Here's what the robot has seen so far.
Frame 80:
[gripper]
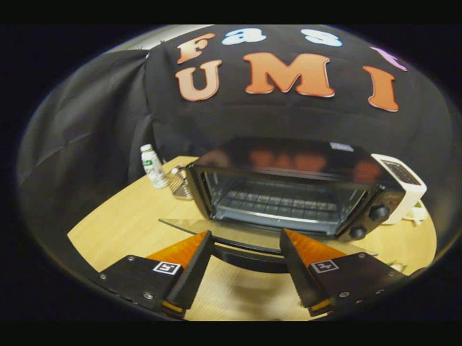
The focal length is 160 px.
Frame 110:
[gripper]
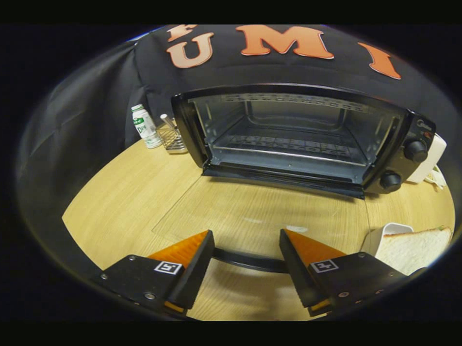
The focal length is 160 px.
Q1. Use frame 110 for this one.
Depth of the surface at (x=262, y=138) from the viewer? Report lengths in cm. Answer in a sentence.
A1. I'd estimate 35.4cm.

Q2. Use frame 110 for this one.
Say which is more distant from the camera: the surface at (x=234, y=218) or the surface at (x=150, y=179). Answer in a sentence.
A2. The surface at (x=150, y=179) is further away.

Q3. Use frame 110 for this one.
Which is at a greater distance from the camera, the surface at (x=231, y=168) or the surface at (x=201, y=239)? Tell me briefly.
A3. Farther: the surface at (x=231, y=168)

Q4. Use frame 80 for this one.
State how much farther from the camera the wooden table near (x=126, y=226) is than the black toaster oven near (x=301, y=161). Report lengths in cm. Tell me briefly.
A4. Looks like 16.2cm.

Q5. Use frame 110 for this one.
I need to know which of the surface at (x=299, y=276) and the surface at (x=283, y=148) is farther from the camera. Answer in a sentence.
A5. The surface at (x=283, y=148), it's more distant.

